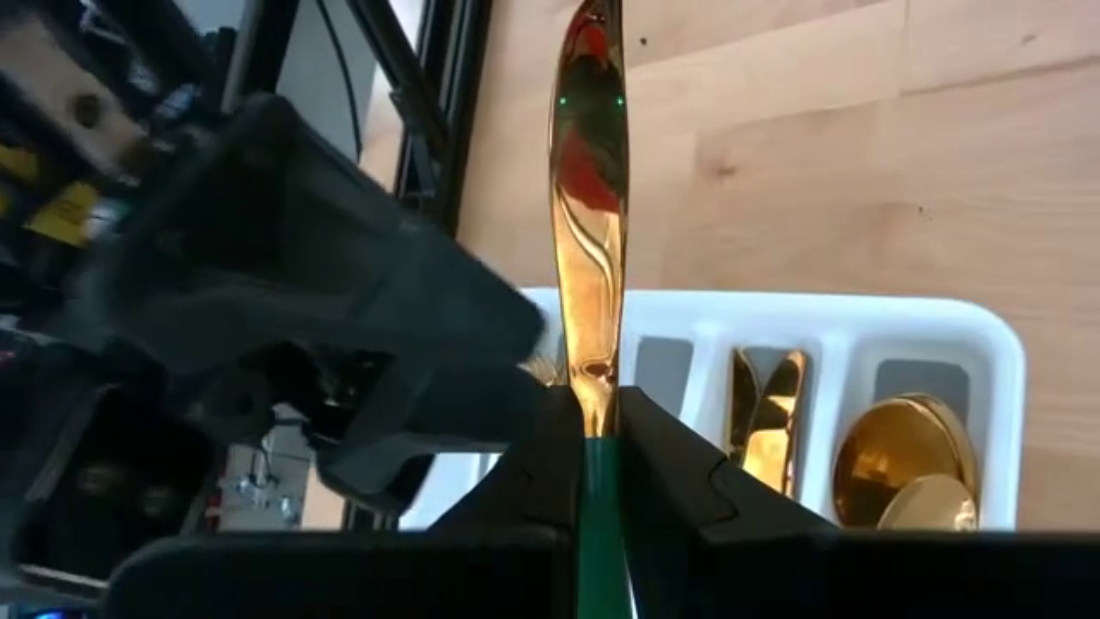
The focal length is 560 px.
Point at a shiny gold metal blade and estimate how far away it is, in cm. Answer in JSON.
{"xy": [774, 432], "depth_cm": 24.6}
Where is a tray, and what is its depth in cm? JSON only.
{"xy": [887, 344], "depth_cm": 21.9}
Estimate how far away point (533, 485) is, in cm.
6.5
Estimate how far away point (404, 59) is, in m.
0.399
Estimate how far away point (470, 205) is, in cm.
43.2
